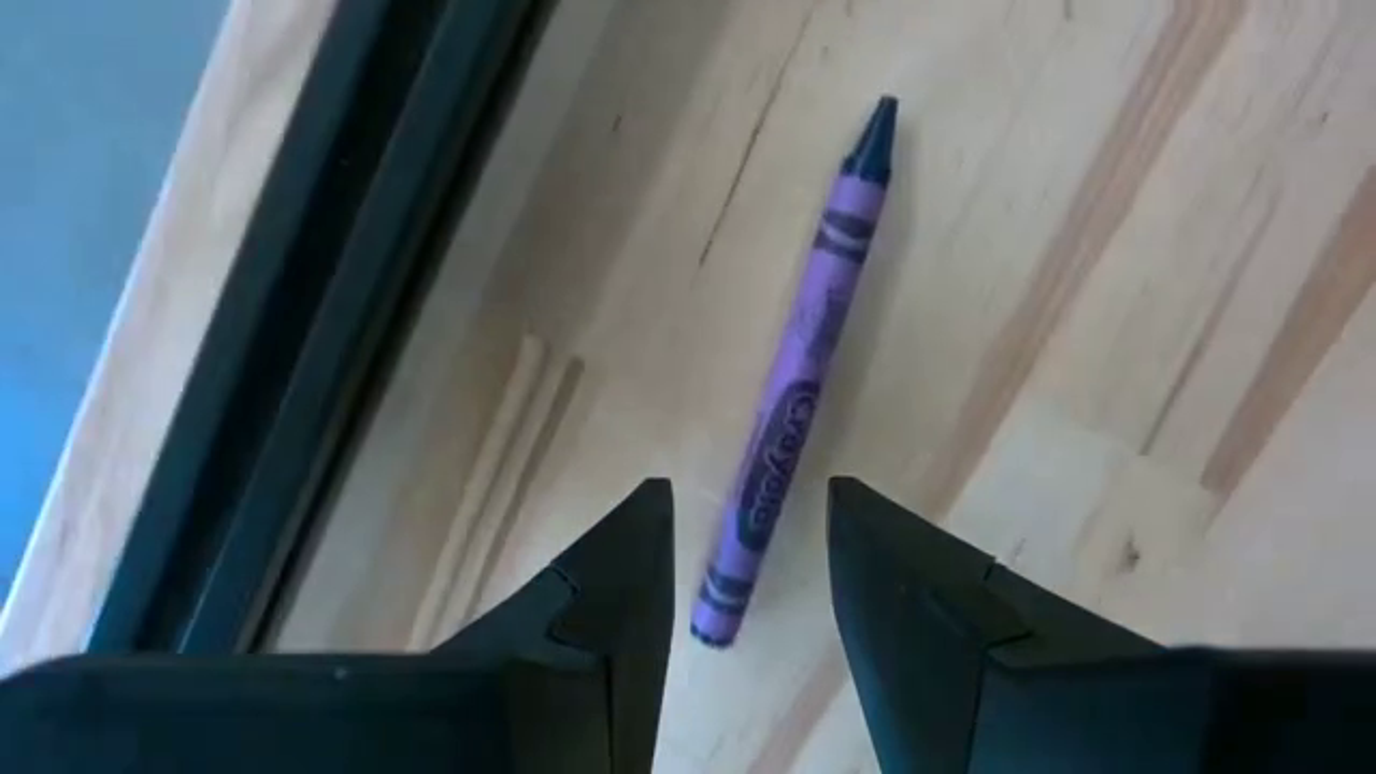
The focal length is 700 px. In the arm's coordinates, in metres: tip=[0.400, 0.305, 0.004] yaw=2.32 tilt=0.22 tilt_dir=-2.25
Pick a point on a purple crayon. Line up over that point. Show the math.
Purple crayon: at (785, 409)
Spot straight below the gripper: (755, 504)
Error right in the picture ≈ 0.005 m
Error up in the picture ≈ 0.016 m
Picture right, in the arm's axes = (cos(yaw), sin(yaw)) = (cos(2.32), sin(2.32)) = (-0.681, 0.732)
Picture up, in the arm's axes = (-sin(yaw), cos(yaw)) = (-0.732, -0.681)
Move = error right × picture right + error up × picture up = 0.005 × (-0.681, 0.732) + 0.016 × (-0.732, -0.681) = (-0.015, -0.007) m
New position = tip + move = (0.400, 0.305) + (-0.015, -0.007) = (0.385, 0.298) m
Distance to move = √((-0.015)² + (-0.007)²) = 0.017 m
Lined up already (within 0.02 m)? 0.017 < 0.02, so yes
